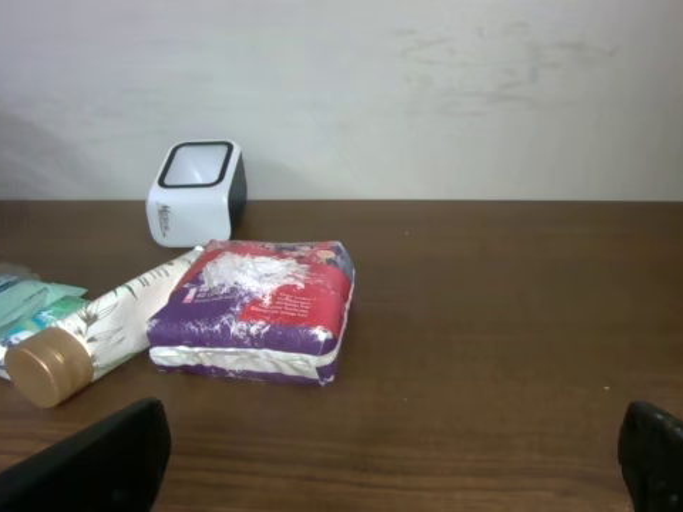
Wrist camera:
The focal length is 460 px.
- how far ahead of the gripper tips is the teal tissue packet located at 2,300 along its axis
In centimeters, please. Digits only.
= 23.1
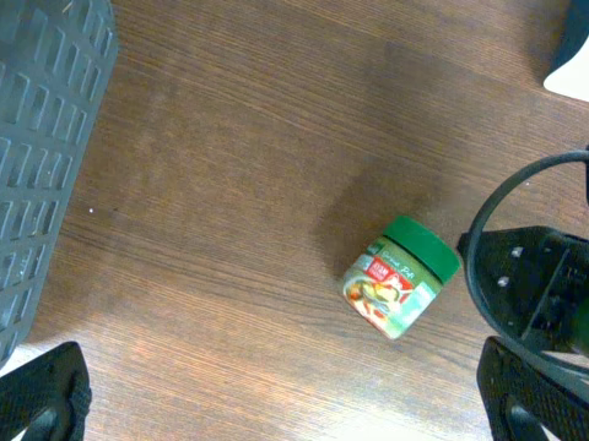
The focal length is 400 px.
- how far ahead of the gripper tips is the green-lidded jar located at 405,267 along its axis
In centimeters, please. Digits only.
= 18.6
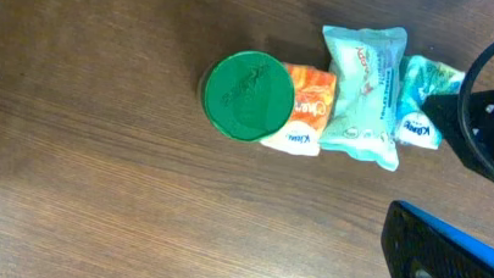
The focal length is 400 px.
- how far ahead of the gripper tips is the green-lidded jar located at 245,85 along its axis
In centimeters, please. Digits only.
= 18.6
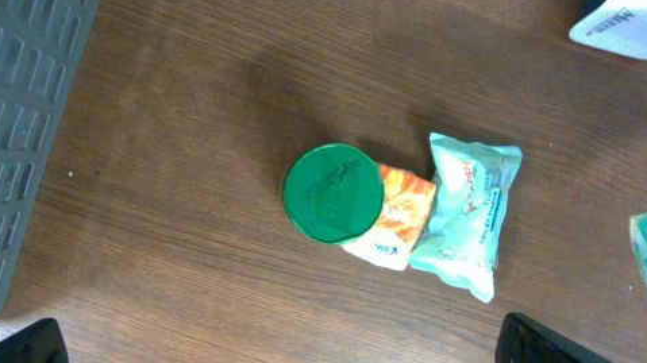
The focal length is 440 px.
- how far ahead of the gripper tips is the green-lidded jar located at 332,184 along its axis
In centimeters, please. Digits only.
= 18.7
